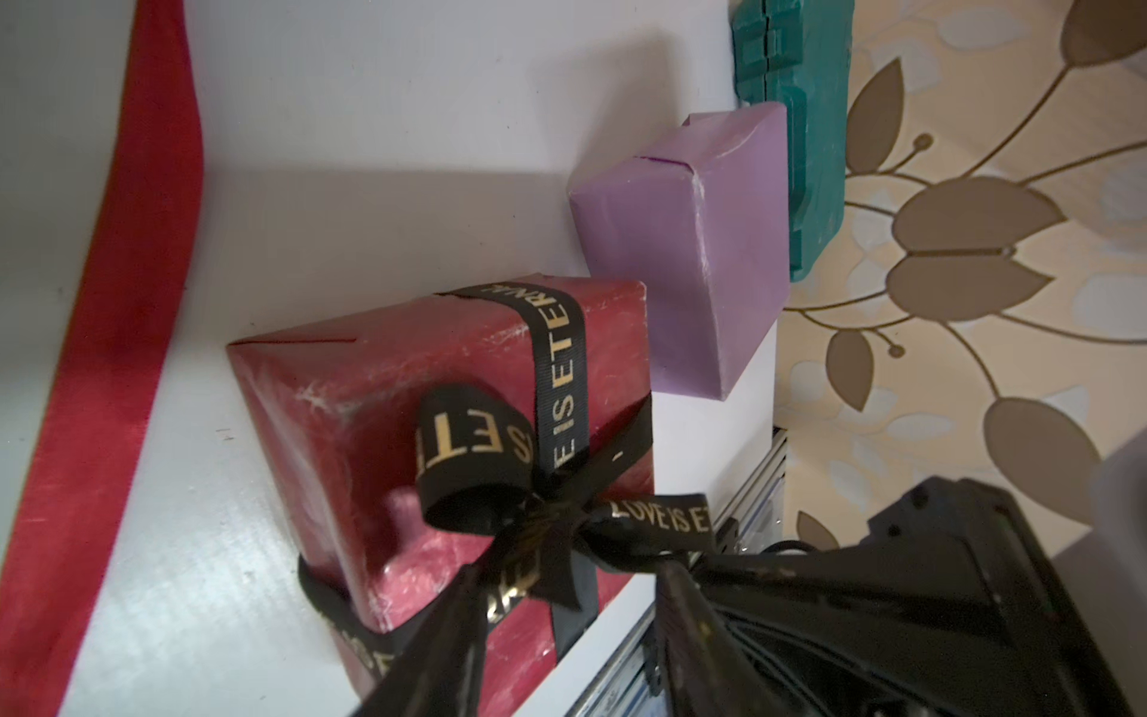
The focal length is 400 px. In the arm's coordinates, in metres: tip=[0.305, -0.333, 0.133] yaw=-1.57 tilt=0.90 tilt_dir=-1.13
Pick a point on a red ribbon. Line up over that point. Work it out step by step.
Red ribbon: at (123, 280)
Spot straight below the gripper: (504, 542)
Offset right in the picture ≈ -0.064 m
Offset up in the picture ≈ 0.069 m
Picture right, in the arm's axes = (cos(yaw), sin(yaw)) = (cos(-1.57), sin(-1.57)) = (0.001, -1.000)
Picture up, in the arm's axes = (-sin(yaw), cos(yaw)) = (1.000, 0.001)
Move = offset right * picture right + offset up * picture up = -0.064 * (0.001, -1.000) + 0.069 * (1.000, 0.001) = (0.069, 0.064) m
Goal = tip + move = (0.305, -0.333) + (0.069, 0.064) = (0.374, -0.269) m
Distance to move = sqrt(0.069^2 + 0.064^2) = 0.094 m
Lined up to begin with (within 0.02 m)? 0.094 >= 0.02, so no
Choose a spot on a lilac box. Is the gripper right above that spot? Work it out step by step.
Lilac box: at (695, 248)
Spot straight below the gripper: (504, 542)
Offset right in the picture ≈ 0.128 m
Offset up in the picture ≈ 0.087 m
Picture right, in the arm's axes = (cos(yaw), sin(yaw)) = (cos(-1.57), sin(-1.57)) = (0.001, -1.000)
Picture up, in the arm's axes = (-sin(yaw), cos(yaw)) = (1.000, 0.001)
Move = offset right * picture right + offset up * picture up = 0.128 * (0.001, -1.000) + 0.087 * (1.000, 0.001) = (0.087, -0.128) m
Goal = tip + move = (0.305, -0.333) + (0.087, -0.128) = (0.392, -0.461) m
Distance to move = sqrt(0.087^2 + (-0.128)^2) = 0.155 m
Lined up (within 0.02 m)? 0.155 >= 0.02, so no
